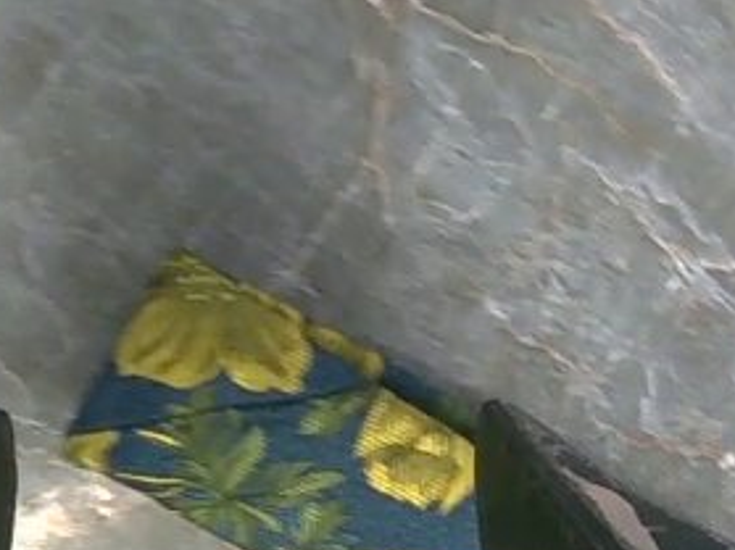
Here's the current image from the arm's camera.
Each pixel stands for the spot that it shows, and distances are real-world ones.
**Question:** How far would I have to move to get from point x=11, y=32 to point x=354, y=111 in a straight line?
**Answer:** Looks like 5.7 cm.

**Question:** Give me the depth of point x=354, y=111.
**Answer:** The camera is 19.2 cm from point x=354, y=111.

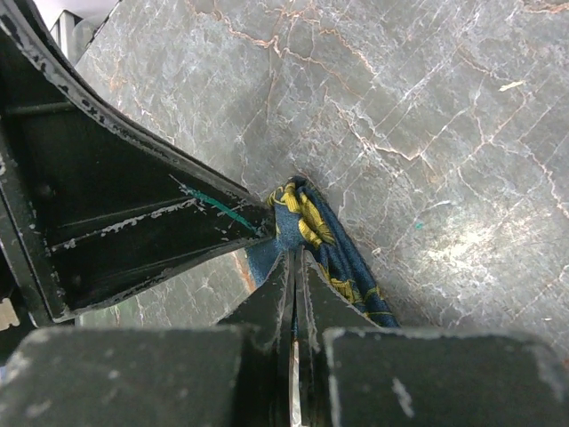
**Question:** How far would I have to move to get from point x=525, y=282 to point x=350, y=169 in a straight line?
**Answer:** Looks like 7.6 cm.

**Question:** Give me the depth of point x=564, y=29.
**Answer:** The camera is 11.6 cm from point x=564, y=29.

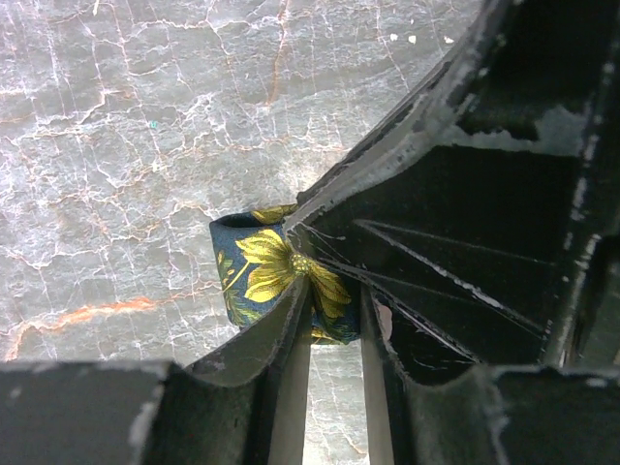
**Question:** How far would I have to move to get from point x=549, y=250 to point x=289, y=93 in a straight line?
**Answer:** Looks like 12.9 cm.

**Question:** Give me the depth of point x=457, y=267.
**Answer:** The camera is 8.5 cm from point x=457, y=267.

